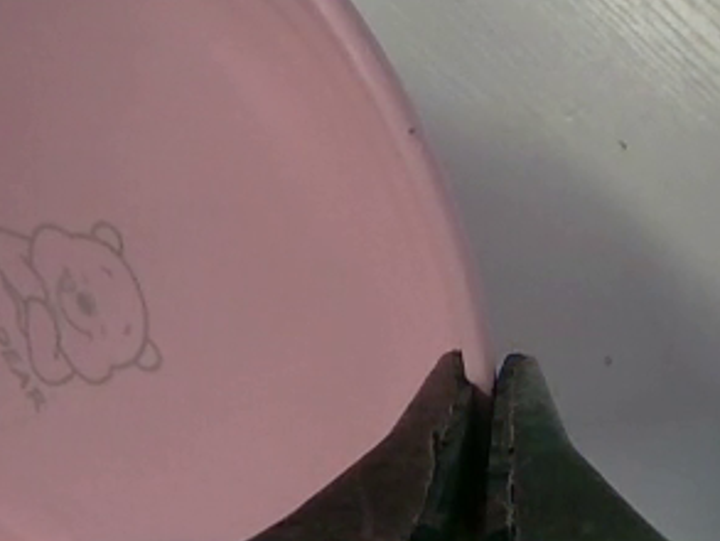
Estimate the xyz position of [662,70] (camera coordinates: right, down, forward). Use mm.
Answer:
(106, -71, 329)

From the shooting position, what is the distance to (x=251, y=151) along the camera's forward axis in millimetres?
165

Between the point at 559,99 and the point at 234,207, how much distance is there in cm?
20.4

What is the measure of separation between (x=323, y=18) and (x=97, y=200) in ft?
0.21

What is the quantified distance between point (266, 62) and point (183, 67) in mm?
17

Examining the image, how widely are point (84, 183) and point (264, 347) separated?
45 mm

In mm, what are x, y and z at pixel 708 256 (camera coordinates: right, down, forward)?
(123, -5, 329)

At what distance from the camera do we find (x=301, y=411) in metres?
0.18

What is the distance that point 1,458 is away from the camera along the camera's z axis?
22.0cm

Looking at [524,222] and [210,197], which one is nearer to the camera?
[210,197]

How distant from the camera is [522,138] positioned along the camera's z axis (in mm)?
352

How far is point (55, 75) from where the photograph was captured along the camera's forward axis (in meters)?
0.18

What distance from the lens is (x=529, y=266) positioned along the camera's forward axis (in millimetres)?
355

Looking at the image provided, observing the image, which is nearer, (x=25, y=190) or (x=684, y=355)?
(x=25, y=190)

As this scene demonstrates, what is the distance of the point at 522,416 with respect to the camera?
112 mm

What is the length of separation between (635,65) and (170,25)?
0.21 m

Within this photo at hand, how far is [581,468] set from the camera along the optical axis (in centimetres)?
9.5

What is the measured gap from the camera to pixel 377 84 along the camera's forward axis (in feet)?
0.47

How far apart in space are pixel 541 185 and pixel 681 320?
71mm

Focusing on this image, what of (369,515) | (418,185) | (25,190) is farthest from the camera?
(25,190)

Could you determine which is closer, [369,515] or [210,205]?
[369,515]

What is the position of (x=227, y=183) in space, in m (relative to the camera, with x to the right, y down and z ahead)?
(-0.022, -0.015, 0.170)

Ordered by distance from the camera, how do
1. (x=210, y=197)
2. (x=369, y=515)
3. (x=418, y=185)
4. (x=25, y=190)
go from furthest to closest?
(x=25, y=190) → (x=210, y=197) → (x=418, y=185) → (x=369, y=515)
